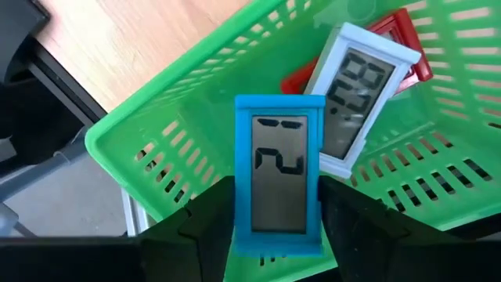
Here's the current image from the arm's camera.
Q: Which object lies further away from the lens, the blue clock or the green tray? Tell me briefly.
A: That's the green tray.
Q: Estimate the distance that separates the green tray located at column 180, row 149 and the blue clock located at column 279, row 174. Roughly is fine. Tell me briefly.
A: That's roughly 0.07 m.
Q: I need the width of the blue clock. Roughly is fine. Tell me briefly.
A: I'd estimate 0.03 m.
